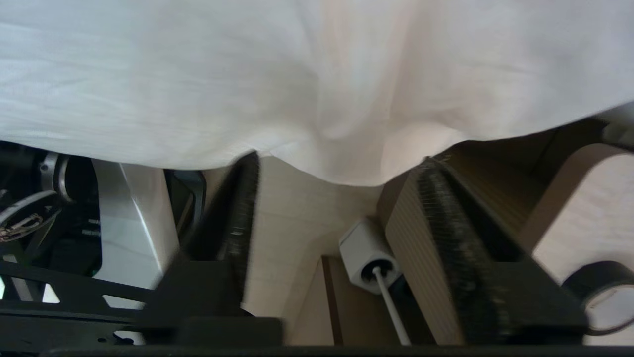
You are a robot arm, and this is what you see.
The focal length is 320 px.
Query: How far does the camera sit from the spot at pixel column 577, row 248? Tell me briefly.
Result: The depth is 23.3 centimetres.
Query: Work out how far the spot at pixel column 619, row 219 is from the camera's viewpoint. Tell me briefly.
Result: Depth: 22.6 centimetres.
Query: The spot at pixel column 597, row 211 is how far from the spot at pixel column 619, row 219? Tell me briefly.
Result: Around 2.1 centimetres, point to point.
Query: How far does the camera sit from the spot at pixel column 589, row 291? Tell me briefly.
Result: It's about 23.4 centimetres away.
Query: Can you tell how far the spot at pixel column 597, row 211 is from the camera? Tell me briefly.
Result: 22.2 centimetres, roughly.
